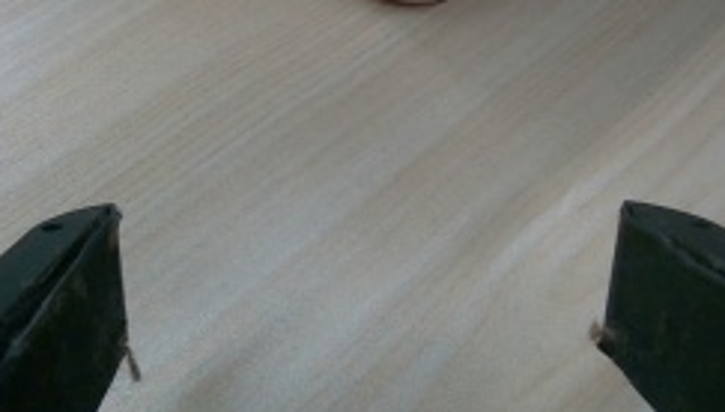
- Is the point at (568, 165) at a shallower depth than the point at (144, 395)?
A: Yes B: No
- B: No
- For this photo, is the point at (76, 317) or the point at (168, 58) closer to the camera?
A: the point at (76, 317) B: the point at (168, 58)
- A: the point at (76, 317)
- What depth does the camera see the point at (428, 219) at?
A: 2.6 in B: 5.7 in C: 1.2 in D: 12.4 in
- B: 5.7 in
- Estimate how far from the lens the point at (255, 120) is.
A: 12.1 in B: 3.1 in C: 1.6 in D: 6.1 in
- D: 6.1 in
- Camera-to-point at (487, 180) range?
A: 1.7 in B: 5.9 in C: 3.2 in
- B: 5.9 in
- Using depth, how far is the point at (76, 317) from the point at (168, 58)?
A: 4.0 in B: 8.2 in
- A: 4.0 in
